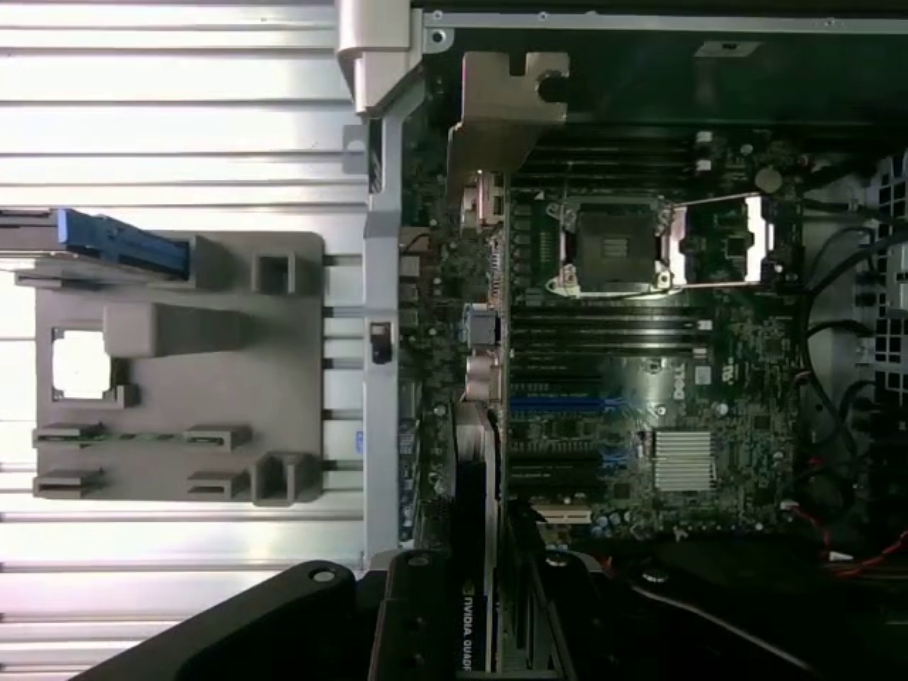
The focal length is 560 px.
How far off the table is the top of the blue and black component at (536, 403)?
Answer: 1.7 centimetres.
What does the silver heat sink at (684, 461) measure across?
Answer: 4.5 centimetres.
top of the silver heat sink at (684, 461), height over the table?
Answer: 1.9 centimetres.
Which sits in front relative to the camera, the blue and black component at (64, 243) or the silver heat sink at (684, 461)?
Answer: The blue and black component.
